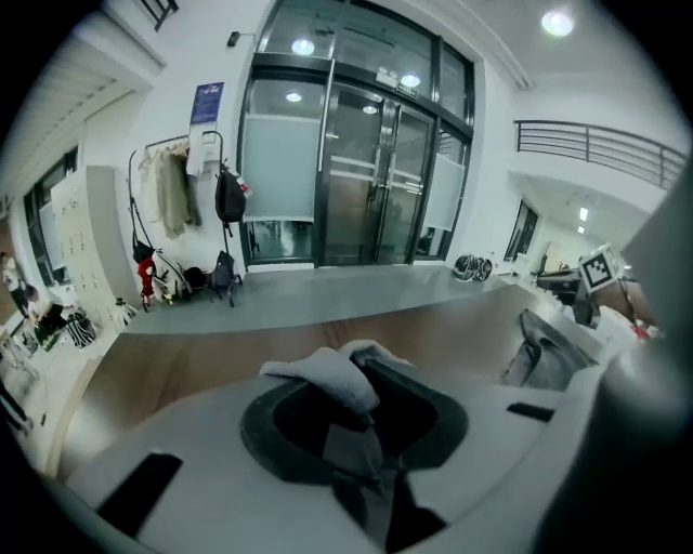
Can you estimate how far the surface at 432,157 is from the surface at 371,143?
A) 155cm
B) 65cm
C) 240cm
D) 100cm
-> D
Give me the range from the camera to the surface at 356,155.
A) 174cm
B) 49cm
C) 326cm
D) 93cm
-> A
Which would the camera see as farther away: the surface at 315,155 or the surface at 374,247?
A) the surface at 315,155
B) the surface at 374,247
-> B
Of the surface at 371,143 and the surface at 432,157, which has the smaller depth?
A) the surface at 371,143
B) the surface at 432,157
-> A
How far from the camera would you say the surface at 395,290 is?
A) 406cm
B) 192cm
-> B
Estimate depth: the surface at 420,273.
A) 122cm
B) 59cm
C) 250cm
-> C
